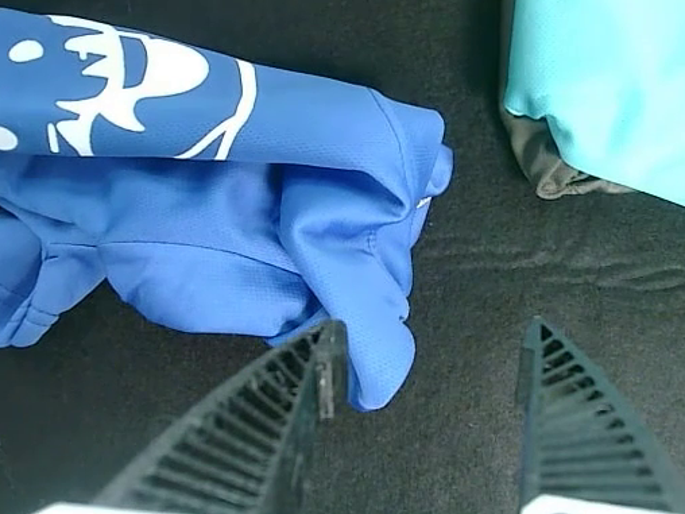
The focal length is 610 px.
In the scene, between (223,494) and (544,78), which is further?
(544,78)

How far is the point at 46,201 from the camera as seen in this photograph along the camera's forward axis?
22.9 cm

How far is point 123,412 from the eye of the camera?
0.267 m

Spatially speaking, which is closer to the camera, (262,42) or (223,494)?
(223,494)

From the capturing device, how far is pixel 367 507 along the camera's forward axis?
10.42 inches

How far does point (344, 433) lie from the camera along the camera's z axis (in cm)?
26.5

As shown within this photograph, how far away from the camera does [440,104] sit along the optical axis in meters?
0.263

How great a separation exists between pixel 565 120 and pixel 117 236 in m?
0.166

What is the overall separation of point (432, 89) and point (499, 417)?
0.146 meters

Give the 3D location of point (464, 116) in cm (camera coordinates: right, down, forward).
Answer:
(5.3, -6.1, 26.2)

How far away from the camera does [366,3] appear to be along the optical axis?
0.866 feet

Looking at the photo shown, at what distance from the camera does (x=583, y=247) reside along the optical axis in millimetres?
260

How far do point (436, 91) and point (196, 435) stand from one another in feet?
0.668

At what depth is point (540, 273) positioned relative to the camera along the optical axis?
0.261m

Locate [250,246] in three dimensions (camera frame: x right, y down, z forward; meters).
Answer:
(-0.033, -0.004, 0.223)

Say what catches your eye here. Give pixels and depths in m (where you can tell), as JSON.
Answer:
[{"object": "teal shirt", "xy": [670, 61], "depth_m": 0.216}, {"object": "blue shirt", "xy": [184, 196]}]

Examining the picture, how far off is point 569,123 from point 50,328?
227 mm
